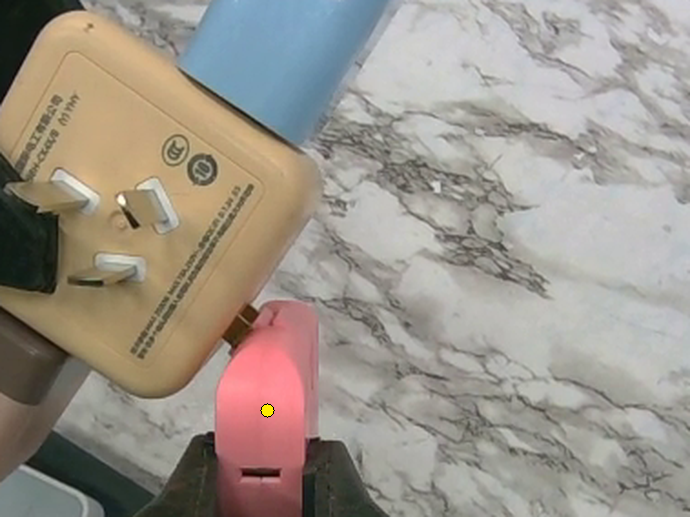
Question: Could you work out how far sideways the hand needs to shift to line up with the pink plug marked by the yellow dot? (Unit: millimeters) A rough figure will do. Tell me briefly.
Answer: I'd say 2 millimeters to the left.

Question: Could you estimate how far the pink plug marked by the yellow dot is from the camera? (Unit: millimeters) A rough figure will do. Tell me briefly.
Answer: Approximately 126 millimeters.

